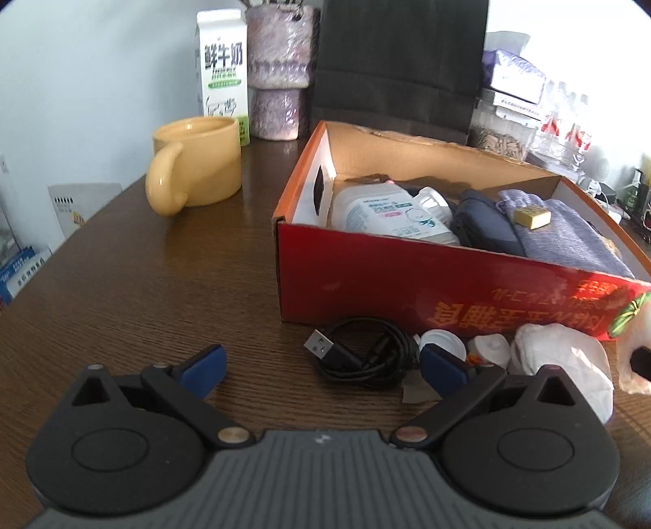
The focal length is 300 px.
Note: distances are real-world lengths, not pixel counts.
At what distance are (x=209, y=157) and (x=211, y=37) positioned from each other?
23.7 centimetres

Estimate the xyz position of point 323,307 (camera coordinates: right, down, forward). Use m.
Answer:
(0.000, 0.020, 0.168)

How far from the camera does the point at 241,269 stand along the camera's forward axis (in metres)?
0.220

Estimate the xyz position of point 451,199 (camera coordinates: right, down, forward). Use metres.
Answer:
(0.155, -0.087, 0.337)

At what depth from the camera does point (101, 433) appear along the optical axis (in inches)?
1.88

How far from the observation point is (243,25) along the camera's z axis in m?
0.327

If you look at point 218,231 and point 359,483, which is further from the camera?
point 218,231

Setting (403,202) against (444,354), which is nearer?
(444,354)

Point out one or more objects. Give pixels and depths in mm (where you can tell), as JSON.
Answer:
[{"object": "cable", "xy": [366, 358]}, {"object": "table", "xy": [163, 277], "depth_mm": 207}]

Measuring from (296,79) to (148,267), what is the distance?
0.364m

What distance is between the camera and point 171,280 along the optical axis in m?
0.205

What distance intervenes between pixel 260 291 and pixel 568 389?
182 mm

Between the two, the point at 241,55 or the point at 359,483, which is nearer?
the point at 359,483

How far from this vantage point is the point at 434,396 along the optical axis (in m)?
0.145

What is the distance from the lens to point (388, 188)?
0.236m

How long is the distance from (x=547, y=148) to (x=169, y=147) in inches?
24.86

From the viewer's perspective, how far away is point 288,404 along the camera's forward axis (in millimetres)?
142

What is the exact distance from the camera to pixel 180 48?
45.8 centimetres
